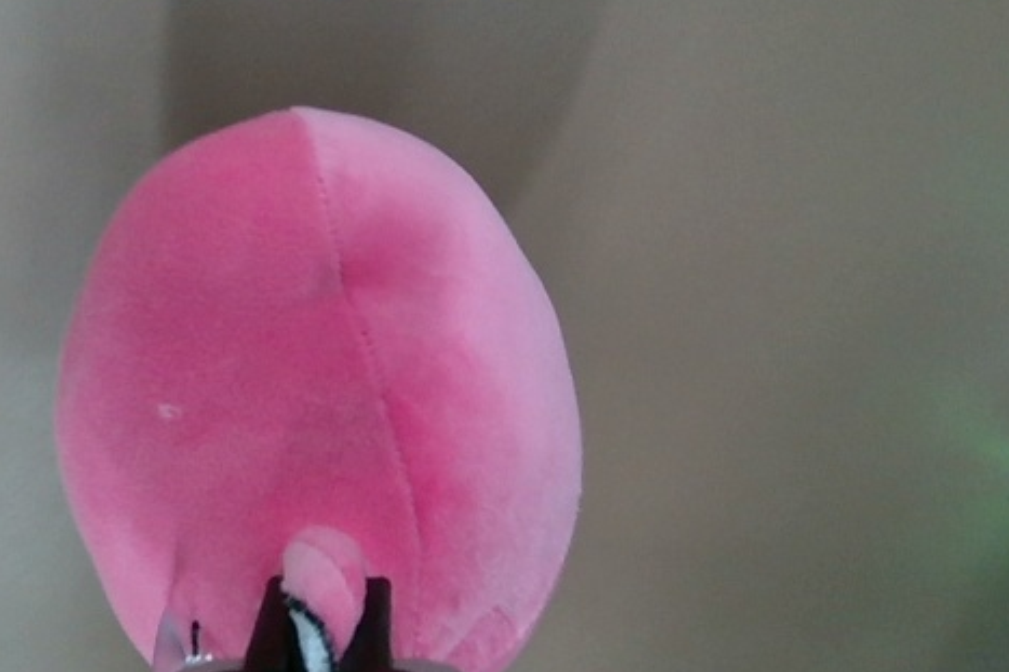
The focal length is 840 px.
To grasp the pink toy at pixel (318, 394), the gripper must open about 117 millimetres.
